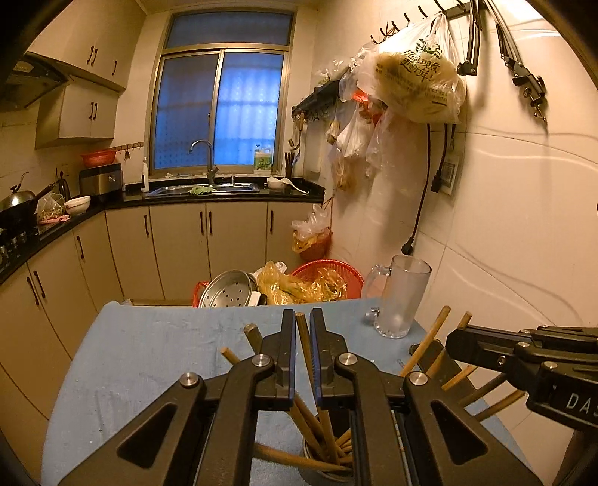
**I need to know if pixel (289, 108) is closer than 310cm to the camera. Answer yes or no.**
yes

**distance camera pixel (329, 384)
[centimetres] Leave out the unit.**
6.9

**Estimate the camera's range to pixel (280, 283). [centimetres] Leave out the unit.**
80.4

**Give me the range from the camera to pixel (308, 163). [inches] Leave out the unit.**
60.0

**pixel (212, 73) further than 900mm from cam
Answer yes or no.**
yes

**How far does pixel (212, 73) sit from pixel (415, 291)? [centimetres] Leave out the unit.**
210.6

